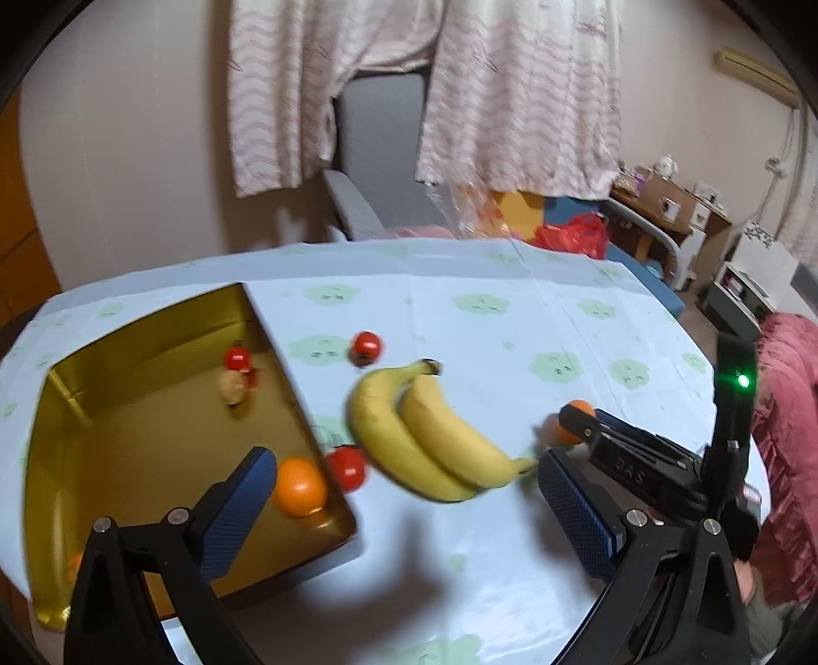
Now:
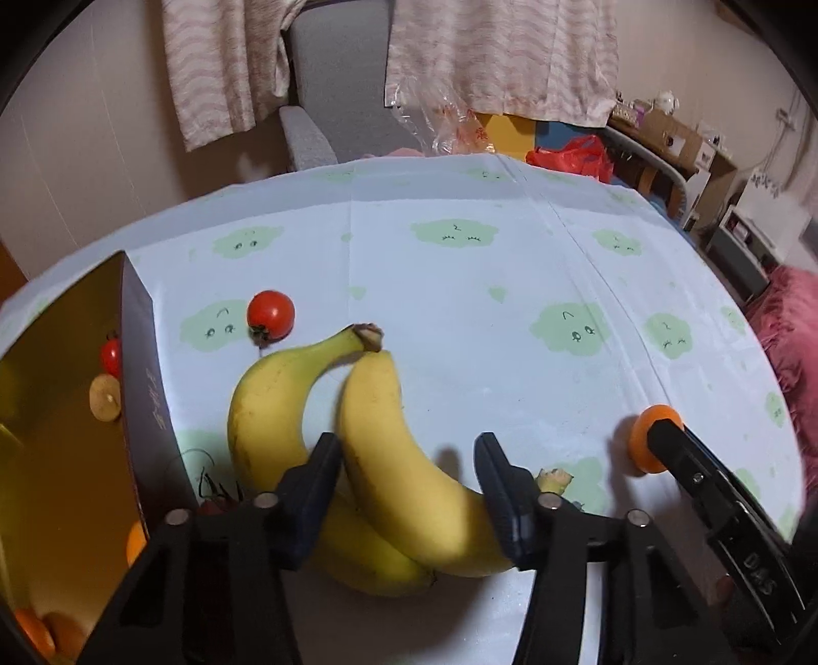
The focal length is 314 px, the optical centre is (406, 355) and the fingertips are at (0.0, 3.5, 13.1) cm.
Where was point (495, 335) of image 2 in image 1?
[506, 369]
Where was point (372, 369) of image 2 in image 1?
[435, 384]
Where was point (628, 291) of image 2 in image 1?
[599, 344]
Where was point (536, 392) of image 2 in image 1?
[531, 402]
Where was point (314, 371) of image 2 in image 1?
[400, 382]
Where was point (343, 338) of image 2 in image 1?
[420, 366]
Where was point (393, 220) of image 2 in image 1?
[440, 292]
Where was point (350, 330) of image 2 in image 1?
[424, 361]
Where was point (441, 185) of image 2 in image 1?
[471, 267]
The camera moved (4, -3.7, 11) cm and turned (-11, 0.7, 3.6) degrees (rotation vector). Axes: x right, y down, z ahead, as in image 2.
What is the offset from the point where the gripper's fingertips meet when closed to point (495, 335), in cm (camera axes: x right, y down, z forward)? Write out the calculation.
In image 1: (506, 369)
Lens distortion: small
Without the rotation = (506, 369) rotated by (11, -0.7, -3.6) degrees = (502, 302)
Disparity in y = 302 − 335 = -33 px
Pixels from centre = 302 − 355 = -53 px
Depth = (focal length × move down − pixels from centre × move ahead) ÷ disparity = (314 × (-3.7) − (-53) × 11) ÷ (-33) = (-1161.8 − (-583)) ÷ (-33) = -578.8 ÷ (-33) = 17.5 cm
Right of the camera ≈ 5.1 cm
Down from the camera ≈ -1.2 cm
From the fingertips = (right, down, depth) − fingertips = (5.1, -1.2, 17.5) − (0.0, 3.5, 13.1) = (5.1, -4.7, 4.4) cm
Would closing now pinch that exact spot? no
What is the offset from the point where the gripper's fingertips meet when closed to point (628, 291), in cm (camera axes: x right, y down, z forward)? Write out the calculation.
In image 1: (599, 344)
Lens distortion: too large to triangulate
Depth ≈ 21.9 cm
Right of the camera ≈ 19.3 cm
Down from the camera ≈ -5.6 cm
From the fingertips = (right, down, depth) − fingertips = (19.3, -5.6, 21.9) − (0.0, 3.5, 13.1) = (19.3, -9.1, 8.8) cm
Would closing now pinch that exact spot? no
